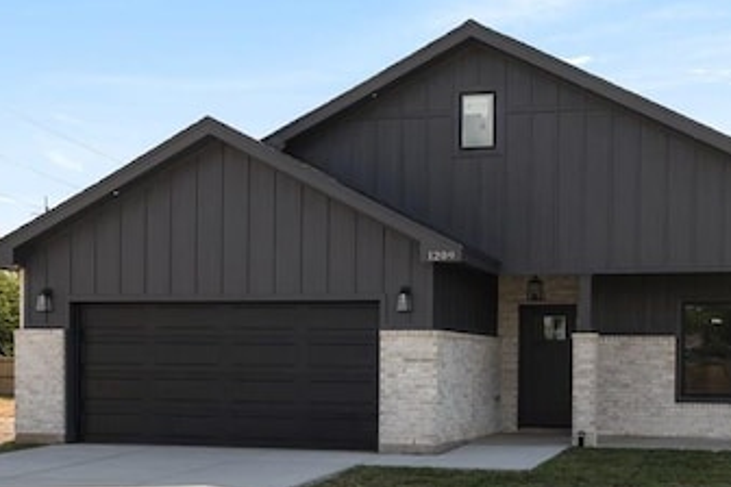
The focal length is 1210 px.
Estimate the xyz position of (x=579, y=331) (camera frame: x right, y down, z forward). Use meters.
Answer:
(3.50, 1.44, 19.64)

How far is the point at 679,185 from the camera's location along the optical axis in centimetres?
1931

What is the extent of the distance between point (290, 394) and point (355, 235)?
2.71 meters

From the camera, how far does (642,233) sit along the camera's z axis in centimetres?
1941

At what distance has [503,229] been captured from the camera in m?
20.3

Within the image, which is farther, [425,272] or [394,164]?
[394,164]

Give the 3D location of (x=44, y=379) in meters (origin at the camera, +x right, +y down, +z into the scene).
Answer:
(-5.15, 2.20, 20.02)

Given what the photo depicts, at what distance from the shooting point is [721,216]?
19.0 meters

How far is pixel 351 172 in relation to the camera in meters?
21.5

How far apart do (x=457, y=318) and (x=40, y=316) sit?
6726mm

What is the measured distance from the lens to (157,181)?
19293 millimetres

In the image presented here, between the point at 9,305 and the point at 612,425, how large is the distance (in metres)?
44.1

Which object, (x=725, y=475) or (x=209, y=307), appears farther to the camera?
(x=209, y=307)

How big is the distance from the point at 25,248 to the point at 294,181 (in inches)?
190

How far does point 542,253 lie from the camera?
20003 millimetres

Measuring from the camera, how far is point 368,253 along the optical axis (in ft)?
59.7

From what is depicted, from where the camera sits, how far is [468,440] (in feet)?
65.1

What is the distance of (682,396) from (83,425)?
9945mm

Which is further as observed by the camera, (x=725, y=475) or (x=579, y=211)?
(x=579, y=211)

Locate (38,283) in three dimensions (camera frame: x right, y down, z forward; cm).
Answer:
(-525, 66, 2006)

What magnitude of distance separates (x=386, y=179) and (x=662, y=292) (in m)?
5.16
